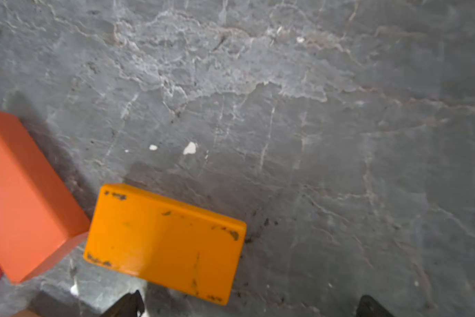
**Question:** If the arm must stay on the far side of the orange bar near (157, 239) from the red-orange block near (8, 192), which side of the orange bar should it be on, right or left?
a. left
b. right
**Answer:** b

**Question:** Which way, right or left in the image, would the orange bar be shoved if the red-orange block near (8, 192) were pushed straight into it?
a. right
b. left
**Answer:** a

